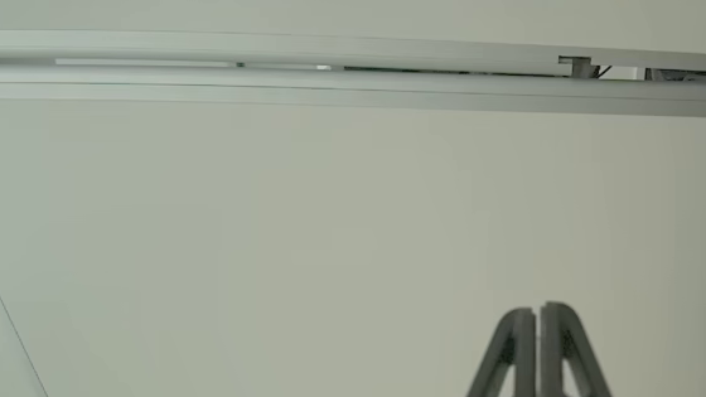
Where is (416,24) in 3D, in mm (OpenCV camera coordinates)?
(68, -182, 683)

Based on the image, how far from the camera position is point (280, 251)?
83.5cm

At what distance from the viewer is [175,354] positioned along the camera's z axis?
3.095 ft

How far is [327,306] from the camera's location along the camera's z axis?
847mm

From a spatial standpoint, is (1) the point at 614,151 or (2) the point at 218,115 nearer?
(1) the point at 614,151

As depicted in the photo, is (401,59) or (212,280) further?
(212,280)

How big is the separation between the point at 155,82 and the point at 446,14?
33.8 centimetres

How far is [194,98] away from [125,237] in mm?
218

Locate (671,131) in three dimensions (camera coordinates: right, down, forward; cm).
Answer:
(34.2, -7.9, 63.5)

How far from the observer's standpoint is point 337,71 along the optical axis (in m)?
0.734

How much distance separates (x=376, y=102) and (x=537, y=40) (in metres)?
0.191

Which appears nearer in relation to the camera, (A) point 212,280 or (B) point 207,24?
(B) point 207,24

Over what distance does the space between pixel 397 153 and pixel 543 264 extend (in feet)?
0.716

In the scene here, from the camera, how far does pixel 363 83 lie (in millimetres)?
723

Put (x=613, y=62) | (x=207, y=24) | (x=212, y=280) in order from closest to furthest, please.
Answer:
(x=613, y=62)
(x=207, y=24)
(x=212, y=280)

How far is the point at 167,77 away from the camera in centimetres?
78.8

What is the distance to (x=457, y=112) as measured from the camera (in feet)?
2.309

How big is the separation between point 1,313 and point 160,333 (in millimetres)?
217

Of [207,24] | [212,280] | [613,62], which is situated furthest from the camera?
[212,280]

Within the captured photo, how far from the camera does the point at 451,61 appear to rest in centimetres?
68.5

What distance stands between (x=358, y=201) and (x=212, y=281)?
237 millimetres

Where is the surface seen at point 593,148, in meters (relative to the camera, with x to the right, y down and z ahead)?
(0.263, -0.061, 0.667)

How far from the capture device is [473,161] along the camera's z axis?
2.349 ft
